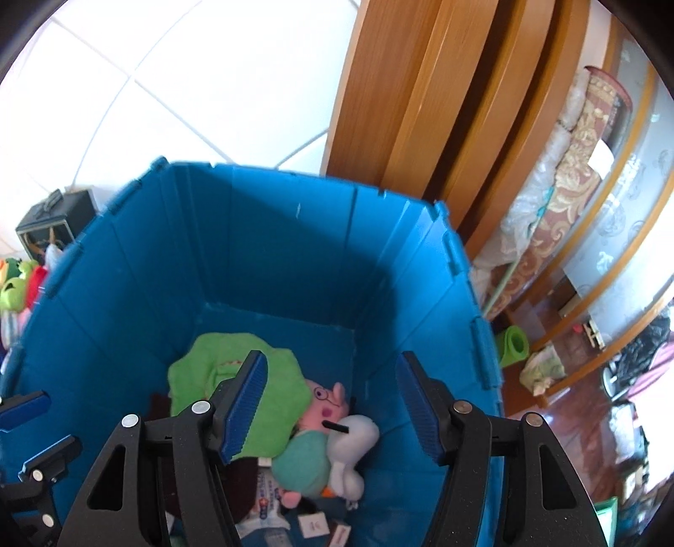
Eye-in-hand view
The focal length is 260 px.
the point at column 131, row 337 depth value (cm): 23
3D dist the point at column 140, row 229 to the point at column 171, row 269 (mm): 94
